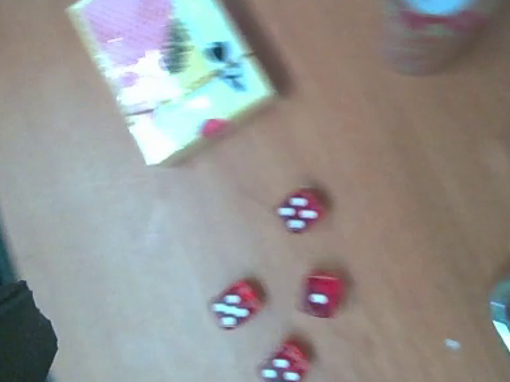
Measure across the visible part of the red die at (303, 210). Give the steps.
Actual span ~ 1.5 cm
Opposite edges: (292, 195), (312, 222)
Span in the image = sqrt((312 - 292)**2 + (222 - 195)**2) = 34 px
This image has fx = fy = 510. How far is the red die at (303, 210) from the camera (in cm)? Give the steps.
Depth = focal length * actual span / span in the image = 510 * 1.5 / 34 = 22.5 cm
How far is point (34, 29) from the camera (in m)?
0.273
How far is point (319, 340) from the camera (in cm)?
23.4
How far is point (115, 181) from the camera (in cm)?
25.7
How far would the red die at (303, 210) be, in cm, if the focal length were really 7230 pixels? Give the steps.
Depth = focal length * actual span / span in the image = 7230 * 1.5 / 34 = 319.0 cm
